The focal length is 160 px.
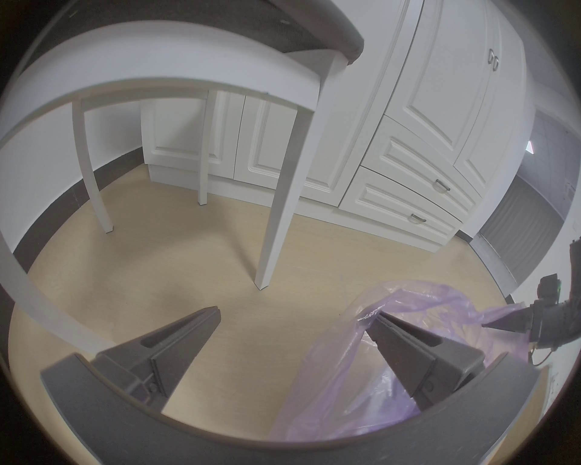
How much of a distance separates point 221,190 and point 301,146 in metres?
0.495

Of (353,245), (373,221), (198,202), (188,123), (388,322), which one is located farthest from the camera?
(373,221)

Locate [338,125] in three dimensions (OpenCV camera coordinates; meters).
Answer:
(0.144, -0.321, 0.400)

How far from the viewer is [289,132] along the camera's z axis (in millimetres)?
424

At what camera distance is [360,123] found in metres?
0.389

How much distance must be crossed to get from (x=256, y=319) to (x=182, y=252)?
0.253 m

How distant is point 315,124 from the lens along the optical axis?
144 millimetres

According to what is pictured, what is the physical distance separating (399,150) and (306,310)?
0.570 m

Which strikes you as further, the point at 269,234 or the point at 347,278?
the point at 347,278

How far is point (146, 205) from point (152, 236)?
175mm

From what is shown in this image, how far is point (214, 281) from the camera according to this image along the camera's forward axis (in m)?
0.330

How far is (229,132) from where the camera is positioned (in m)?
0.417

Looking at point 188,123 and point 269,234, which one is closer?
point 269,234

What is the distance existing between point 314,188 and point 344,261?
273 mm

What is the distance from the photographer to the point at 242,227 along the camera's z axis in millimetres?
492

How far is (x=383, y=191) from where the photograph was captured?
20.90 inches

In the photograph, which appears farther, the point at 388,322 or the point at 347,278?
the point at 347,278

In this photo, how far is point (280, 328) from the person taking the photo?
29.6cm

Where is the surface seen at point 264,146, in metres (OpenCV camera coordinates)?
(-0.079, -0.272, 0.451)

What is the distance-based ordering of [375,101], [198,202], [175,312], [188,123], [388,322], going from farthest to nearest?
[198,202] > [188,123] > [375,101] > [175,312] > [388,322]

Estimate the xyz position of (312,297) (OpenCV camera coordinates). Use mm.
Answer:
(57, 161, 372)

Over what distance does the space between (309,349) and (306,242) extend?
0.326 meters

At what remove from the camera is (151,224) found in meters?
0.381
